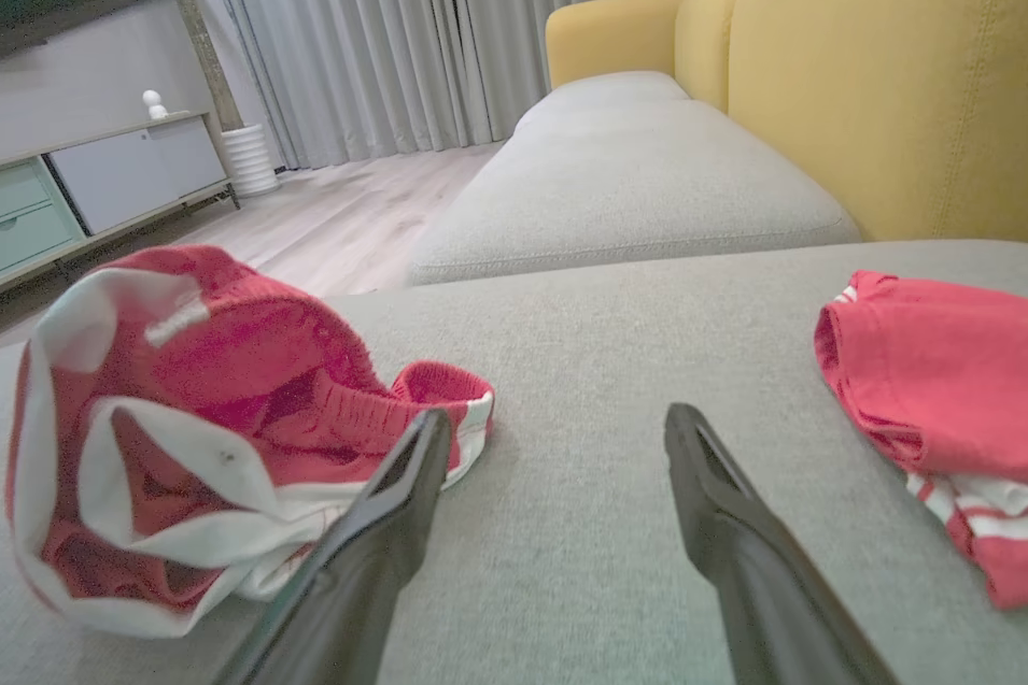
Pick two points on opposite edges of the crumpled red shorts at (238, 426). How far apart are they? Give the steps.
Real size ≈ 12.7 cm
Edges: (135, 636), (305, 293)
Size in the image = √((305 − 135)² + (636 − 293)²) = 383 px
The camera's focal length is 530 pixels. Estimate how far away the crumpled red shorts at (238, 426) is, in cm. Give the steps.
Distance = focal length × real size ÷ size in the image = 530 × 12.7 ÷ 383 = 17.6 cm
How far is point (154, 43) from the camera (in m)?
2.696
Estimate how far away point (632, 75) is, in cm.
220.2
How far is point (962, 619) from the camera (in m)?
0.160
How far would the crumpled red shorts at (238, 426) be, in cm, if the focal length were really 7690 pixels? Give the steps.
Distance = focal length × real size ÷ size in the image = 7690 × 12.7 ÷ 383 = 255.0 cm
